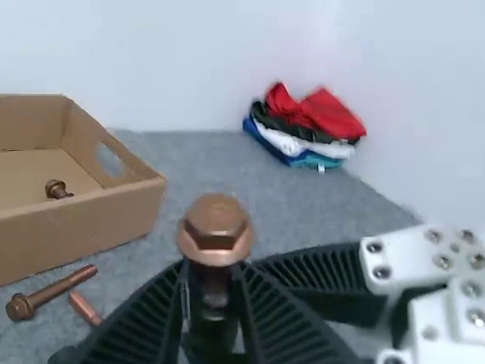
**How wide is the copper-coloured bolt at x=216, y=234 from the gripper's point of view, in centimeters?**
Approximately 2.0 centimeters

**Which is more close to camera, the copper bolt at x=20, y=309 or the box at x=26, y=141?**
The copper bolt

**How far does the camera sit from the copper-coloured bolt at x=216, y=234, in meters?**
Approximately 0.096 meters

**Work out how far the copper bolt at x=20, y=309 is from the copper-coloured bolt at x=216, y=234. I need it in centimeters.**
Approximately 23.0 centimeters

